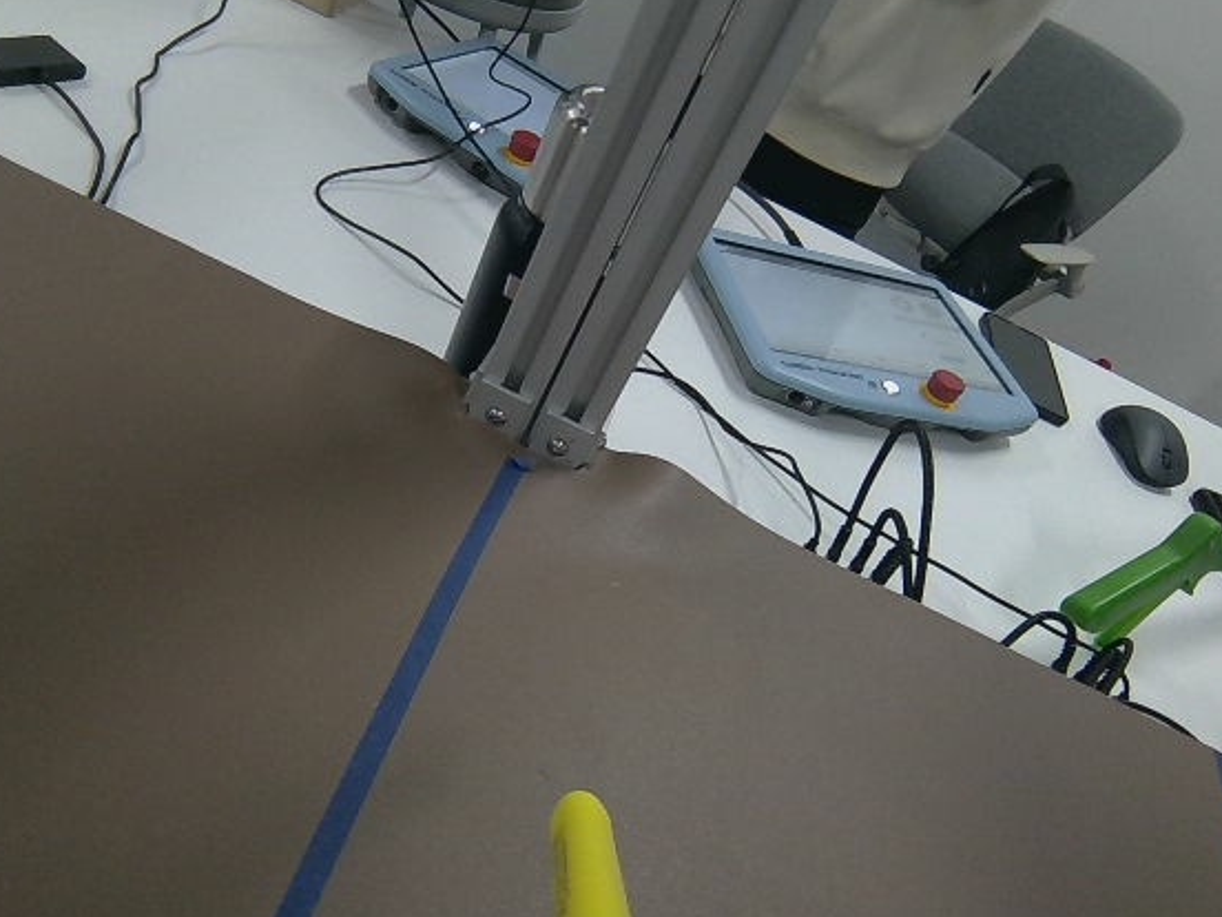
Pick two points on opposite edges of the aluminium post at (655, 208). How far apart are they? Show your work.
Actual span ≈ 6.2 cm
Opposite edges: (572, 164), (707, 236)
Apparent span = √((707 − 572)² + (236 − 164)²) = 153 px
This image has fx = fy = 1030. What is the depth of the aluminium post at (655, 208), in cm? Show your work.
Depth = focal length × actual span ÷ apparent span = 1030 × 6.2 ÷ 153 = 41.7 cm
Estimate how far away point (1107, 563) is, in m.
0.84
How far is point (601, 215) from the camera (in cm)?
42.2
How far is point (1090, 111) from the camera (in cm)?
189.1
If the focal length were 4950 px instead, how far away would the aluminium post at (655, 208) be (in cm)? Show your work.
Depth = focal length × actual span ÷ apparent span = 4950 × 6.2 ÷ 153 = 200.6 cm
